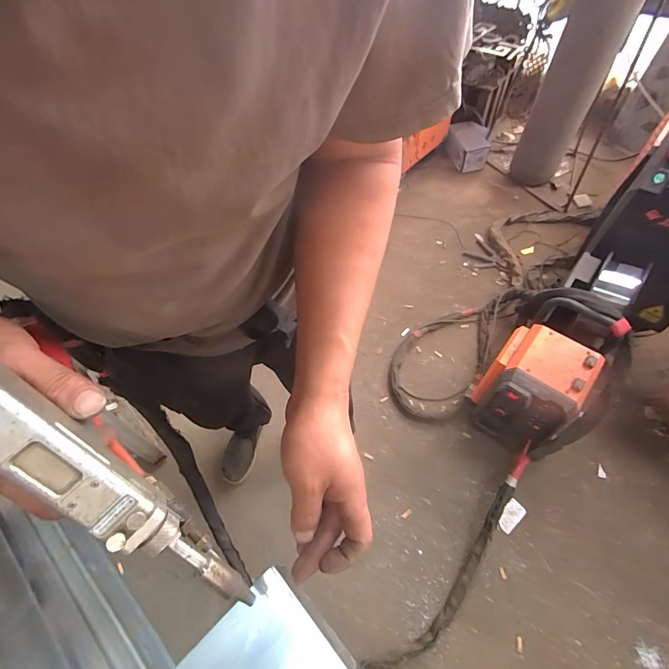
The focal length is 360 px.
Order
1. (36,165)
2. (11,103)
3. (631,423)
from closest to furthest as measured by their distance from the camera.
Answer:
(11,103) < (36,165) < (631,423)

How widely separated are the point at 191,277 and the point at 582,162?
2492 millimetres

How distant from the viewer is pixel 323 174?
0.318 m

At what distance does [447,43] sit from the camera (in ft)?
0.782

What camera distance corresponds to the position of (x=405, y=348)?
1452mm

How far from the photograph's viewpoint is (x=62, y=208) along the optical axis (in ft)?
0.664

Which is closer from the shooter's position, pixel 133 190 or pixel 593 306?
pixel 133 190

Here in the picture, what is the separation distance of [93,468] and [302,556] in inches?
7.59

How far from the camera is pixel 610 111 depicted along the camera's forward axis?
6.425 ft

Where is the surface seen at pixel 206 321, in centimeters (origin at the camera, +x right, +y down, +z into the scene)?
(-12.2, -1.2, 34.7)

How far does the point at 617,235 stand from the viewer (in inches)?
45.98

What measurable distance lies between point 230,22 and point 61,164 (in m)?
0.107

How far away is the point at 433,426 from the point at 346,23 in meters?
1.263

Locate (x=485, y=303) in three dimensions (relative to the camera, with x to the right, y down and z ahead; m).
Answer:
(0.650, -0.135, 1.562)

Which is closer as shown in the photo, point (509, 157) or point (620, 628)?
point (620, 628)

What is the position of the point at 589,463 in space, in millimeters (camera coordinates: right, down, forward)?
(867, 436, 1232)

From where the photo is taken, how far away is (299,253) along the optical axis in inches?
13.31

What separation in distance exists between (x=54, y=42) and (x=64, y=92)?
0.059ft

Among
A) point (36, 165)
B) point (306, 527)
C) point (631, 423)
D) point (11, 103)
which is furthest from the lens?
point (631, 423)

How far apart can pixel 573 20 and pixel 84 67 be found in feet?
6.742

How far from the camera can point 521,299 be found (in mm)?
1422

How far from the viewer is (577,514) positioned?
1158mm

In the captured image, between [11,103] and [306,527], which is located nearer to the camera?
[11,103]
